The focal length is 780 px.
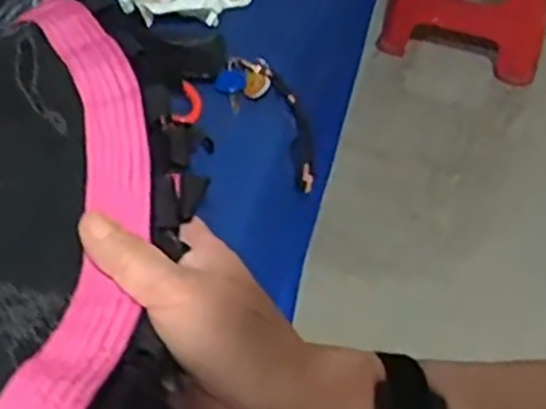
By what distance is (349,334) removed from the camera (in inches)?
59.10

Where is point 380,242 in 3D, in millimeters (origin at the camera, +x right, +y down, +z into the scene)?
(219, 76, 1618)

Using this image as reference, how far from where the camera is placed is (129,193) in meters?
0.417

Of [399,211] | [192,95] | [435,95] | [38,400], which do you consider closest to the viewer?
[38,400]

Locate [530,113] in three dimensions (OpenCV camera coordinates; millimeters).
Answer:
(580, -207, 1798)

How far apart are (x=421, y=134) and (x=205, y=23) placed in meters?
1.114

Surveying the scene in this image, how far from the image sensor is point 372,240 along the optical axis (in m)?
1.612

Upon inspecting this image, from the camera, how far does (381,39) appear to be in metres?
2.181

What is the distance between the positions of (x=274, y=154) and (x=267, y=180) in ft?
0.106

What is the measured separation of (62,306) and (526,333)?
52.24 inches

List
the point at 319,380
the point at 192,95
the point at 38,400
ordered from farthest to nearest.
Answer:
the point at 192,95, the point at 319,380, the point at 38,400

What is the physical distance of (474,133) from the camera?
5.904 feet

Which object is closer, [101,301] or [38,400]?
[38,400]

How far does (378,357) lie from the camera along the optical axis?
1.274 feet

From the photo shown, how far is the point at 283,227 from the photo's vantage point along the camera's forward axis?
736mm

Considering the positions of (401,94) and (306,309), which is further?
(401,94)

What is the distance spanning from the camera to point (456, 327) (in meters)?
1.547

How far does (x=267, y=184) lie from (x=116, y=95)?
28.4 cm

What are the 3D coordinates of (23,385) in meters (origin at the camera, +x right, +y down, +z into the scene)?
(-0.107, 0.078, 0.330)

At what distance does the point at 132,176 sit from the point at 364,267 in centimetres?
119.5

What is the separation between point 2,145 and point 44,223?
0.263 feet

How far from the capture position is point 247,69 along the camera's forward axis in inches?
29.58

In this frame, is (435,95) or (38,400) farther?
(435,95)
